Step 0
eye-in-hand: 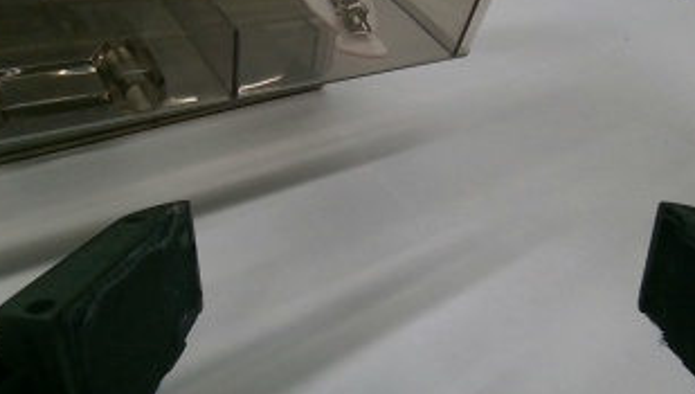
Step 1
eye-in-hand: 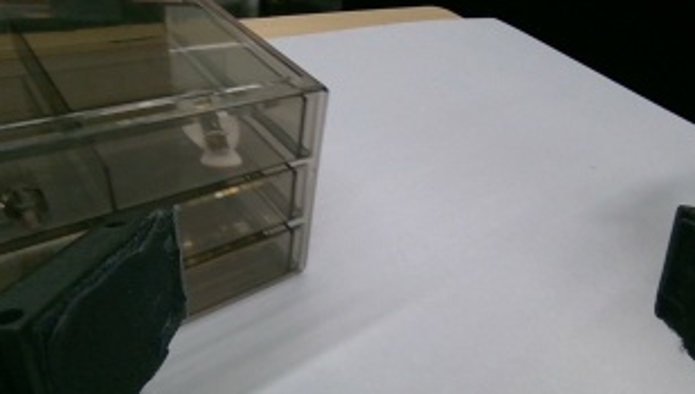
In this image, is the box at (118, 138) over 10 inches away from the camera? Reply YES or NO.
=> NO
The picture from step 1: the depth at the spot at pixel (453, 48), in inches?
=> 20.9
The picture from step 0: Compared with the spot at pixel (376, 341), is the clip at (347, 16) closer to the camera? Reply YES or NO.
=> YES
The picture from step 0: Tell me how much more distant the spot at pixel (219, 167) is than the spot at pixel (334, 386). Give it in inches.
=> 2.1
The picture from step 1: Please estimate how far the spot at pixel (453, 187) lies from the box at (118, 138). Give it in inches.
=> 8.9
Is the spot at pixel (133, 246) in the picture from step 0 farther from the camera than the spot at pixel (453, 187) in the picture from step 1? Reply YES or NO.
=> NO
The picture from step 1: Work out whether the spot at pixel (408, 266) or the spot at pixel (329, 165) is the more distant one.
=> spot at pixel (329, 165)
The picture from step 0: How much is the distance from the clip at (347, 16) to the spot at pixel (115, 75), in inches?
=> 2.2
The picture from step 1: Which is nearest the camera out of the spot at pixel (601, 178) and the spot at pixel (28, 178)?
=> spot at pixel (28, 178)
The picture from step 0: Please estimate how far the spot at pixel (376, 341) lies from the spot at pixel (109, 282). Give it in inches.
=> 3.9
